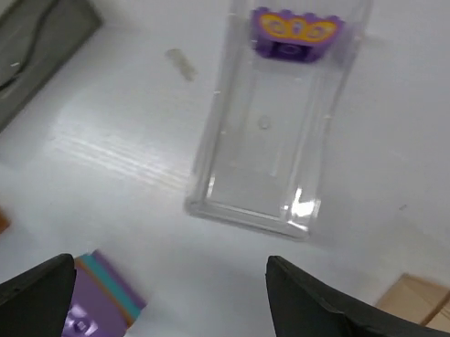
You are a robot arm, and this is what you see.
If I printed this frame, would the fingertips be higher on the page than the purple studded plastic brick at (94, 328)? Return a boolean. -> True
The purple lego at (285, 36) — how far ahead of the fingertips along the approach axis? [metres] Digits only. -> 0.168
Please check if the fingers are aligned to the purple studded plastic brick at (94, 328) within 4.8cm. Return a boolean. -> False
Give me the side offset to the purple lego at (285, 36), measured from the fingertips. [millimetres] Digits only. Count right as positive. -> +74
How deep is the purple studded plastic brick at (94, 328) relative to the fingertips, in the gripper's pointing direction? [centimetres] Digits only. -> 0.6
